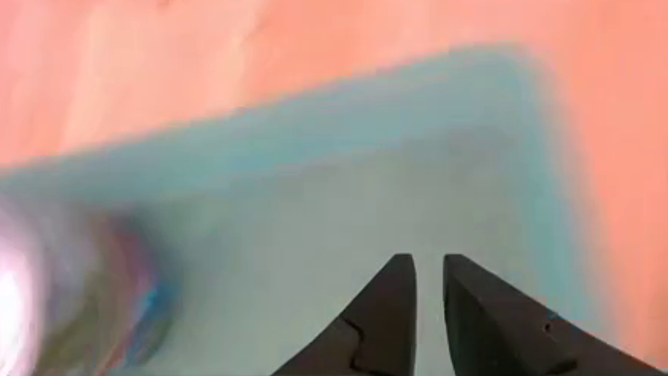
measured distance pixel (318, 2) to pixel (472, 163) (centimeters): 10.3
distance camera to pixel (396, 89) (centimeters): 21.6
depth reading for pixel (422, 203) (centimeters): 20.8
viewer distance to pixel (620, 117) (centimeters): 19.1
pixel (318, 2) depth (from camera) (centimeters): 23.0
